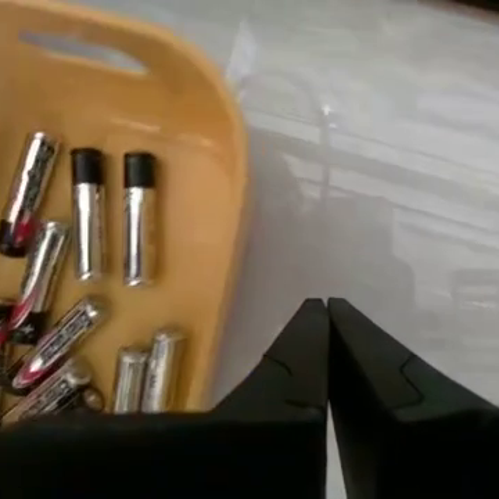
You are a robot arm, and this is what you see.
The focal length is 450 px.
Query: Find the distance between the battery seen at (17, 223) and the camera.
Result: 14.2 centimeters
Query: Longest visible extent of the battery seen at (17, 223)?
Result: 4.1 centimeters
